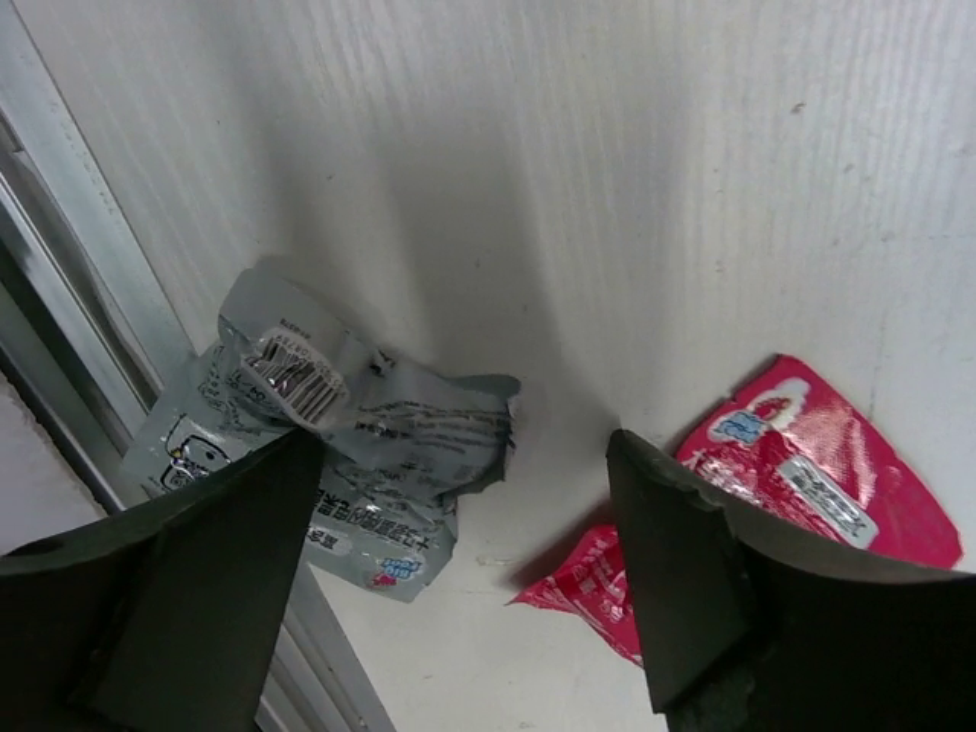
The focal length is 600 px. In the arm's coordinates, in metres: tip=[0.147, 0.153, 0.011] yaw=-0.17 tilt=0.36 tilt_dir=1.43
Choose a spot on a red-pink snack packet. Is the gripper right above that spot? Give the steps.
Red-pink snack packet: pixel (784, 446)
Going straight down, the gripper lands at: (463, 441)
Gap right in the image ≈ 0.079 m
Gap up in the image ≈ 0.002 m
Image right, in the arm's axes = (cos(yaw), sin(yaw)) = (cos(-0.17), sin(-0.17)) = (0.986, -0.169)
Image up, in the arm's axes = (-sin(yaw), cos(yaw)) = (0.169, 0.986)
Move = gap right × image right + gap up × image up = 0.079 × (0.986, -0.169) + 0.002 × (0.169, 0.986) = (0.078, -0.011) m
Target = tip + move = (0.147, 0.153) + (0.078, -0.011) = (0.225, 0.142) m
Length of the move = √(0.078² + (-0.011)²) = 0.079 m
Lined up (within 0.02 m)? 0.079 ≥ 0.02, so no
